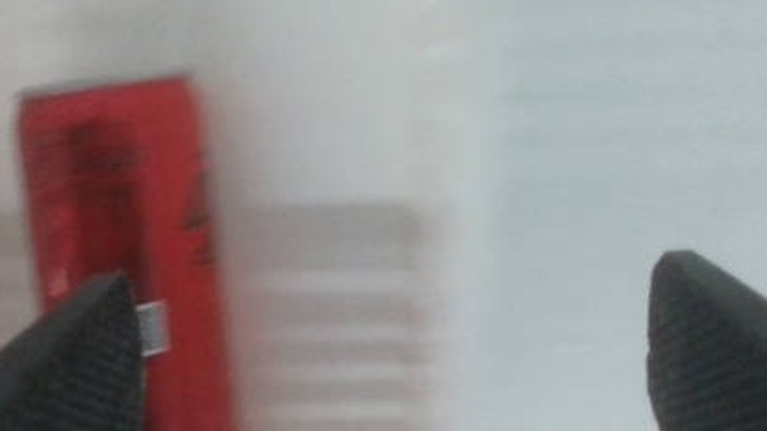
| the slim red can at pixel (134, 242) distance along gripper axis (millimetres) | 100 |
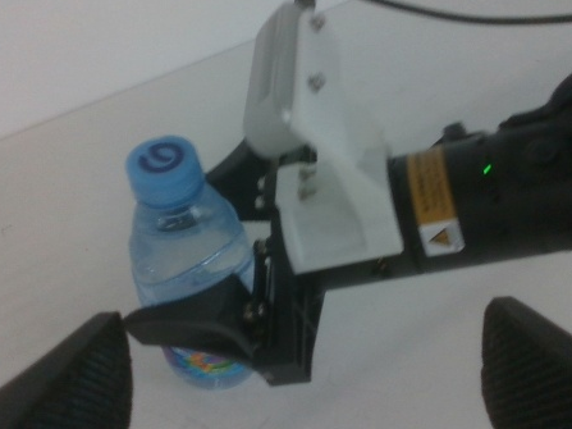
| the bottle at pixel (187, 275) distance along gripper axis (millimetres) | 139 |
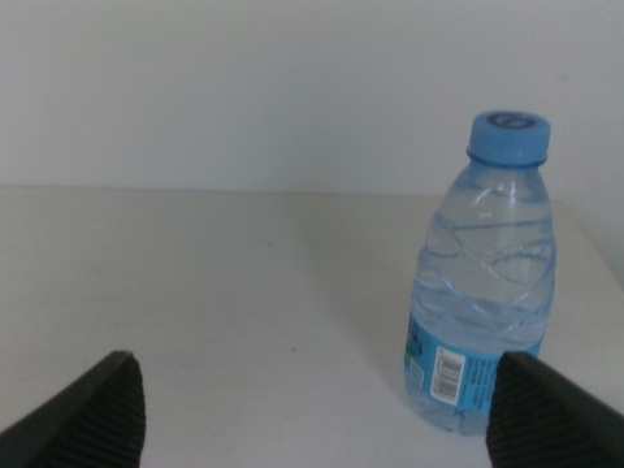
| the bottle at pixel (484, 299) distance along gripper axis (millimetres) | 137 |
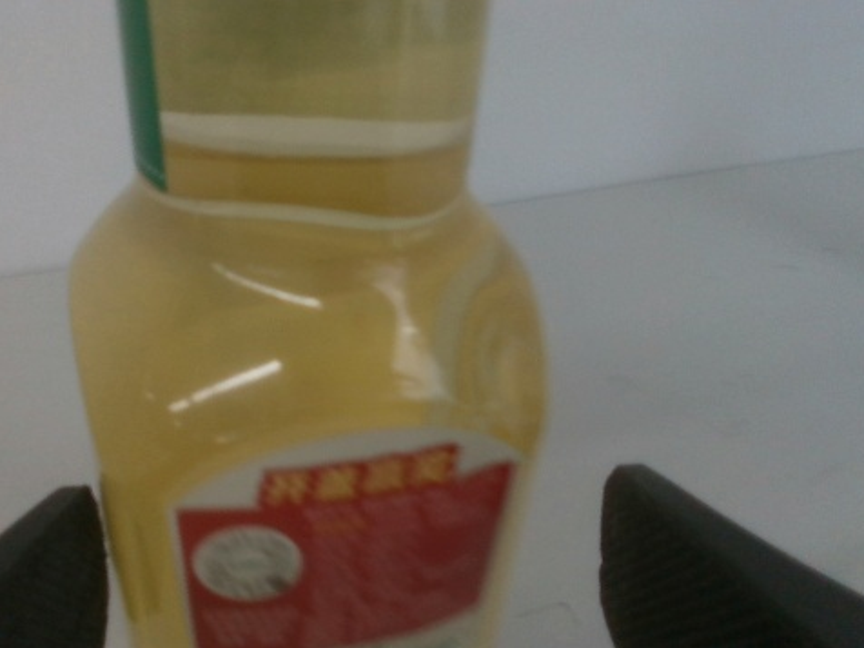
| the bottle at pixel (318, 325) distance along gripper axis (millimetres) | 221 |
